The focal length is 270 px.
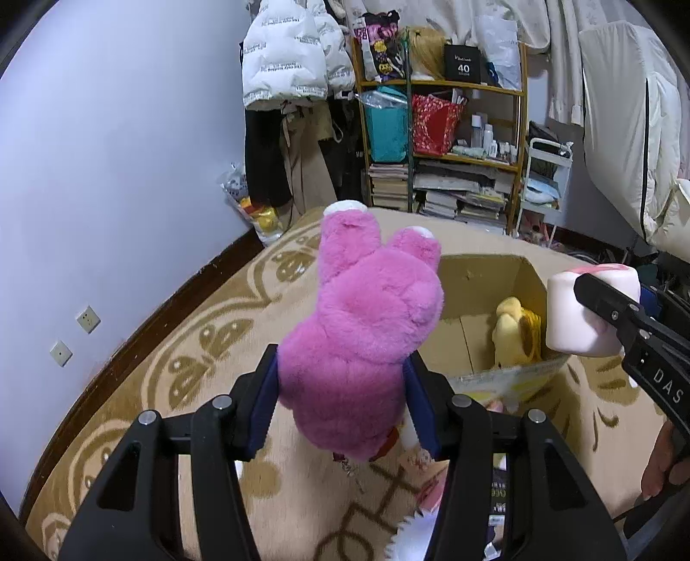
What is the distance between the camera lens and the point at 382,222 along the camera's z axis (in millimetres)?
585

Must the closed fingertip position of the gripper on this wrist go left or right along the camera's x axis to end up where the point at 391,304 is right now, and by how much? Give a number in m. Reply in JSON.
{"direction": "right", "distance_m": 0.019}

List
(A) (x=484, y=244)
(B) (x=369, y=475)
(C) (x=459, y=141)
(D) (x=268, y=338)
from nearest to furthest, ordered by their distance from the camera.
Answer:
(B) (x=369, y=475), (D) (x=268, y=338), (A) (x=484, y=244), (C) (x=459, y=141)

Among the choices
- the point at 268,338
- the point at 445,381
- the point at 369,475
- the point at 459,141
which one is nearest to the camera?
the point at 445,381

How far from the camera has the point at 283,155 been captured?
1.026 m

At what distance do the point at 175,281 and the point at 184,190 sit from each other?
415 millimetres

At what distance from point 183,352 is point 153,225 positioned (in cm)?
81.5

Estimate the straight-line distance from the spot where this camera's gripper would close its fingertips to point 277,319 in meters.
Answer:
0.280

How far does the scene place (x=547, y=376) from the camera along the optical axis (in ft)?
0.644

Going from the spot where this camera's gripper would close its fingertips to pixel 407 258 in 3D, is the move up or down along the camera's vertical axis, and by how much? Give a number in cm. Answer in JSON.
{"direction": "up", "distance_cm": 4.4}

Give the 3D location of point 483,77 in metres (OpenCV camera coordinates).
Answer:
(0.556, -0.803, 0.701)

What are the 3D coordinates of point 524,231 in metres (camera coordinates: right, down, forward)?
(0.881, -0.243, 1.050)

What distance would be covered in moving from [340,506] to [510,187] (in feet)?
4.020

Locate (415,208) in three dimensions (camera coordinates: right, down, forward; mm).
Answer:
(338, -336, 1154)

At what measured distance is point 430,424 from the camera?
6.9 cm

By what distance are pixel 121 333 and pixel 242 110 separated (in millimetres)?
1171

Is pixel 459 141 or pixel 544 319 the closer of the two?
pixel 544 319

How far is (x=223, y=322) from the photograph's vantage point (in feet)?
1.362

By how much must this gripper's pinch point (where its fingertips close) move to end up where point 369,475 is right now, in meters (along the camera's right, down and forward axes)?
(0.029, 0.165, 0.090)

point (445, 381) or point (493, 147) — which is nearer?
point (445, 381)

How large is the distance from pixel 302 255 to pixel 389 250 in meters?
0.437

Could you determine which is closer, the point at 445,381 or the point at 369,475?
the point at 445,381

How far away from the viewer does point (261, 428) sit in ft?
0.248

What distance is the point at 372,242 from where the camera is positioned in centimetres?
11.1

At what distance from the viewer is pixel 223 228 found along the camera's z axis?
120.5cm

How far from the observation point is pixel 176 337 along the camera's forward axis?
1.319ft

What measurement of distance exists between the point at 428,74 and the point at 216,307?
3.639ft
